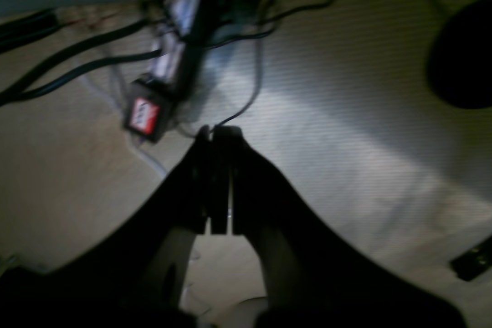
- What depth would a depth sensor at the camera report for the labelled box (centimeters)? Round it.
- Roughly 53 cm.
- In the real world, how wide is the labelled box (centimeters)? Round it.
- Roughly 9 cm.
